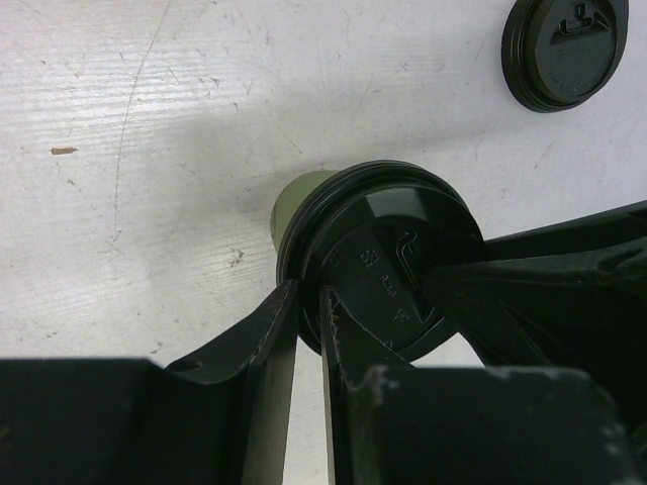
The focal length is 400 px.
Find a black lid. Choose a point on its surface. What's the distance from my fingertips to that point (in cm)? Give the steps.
Where the fingertips would meet: at (308, 292), depth ≈ 14.9 cm
Black lid: at (562, 45), depth ≈ 26.3 cm
Ahead = object depth - fingertip depth = 26.3 - 14.9 = 11.4 cm
Right of the fingertips ≈ 16.7 cm
Down from the fingertips ≈ -15.2 cm
Straight-line distance = √(ahead² + right² + down²) = √(11.4² + 16.7² + (-15.2)²) = 25.3 cm
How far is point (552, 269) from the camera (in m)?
0.106
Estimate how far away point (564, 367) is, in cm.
11.2
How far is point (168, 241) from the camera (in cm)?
24.2
